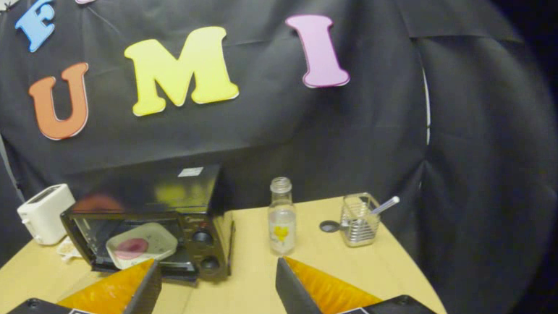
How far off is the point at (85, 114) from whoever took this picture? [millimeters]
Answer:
591mm
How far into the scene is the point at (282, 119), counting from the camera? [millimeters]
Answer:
730mm
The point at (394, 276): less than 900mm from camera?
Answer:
yes
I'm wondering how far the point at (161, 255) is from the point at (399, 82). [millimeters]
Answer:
949mm
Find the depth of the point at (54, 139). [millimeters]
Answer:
579mm
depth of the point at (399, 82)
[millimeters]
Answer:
738mm
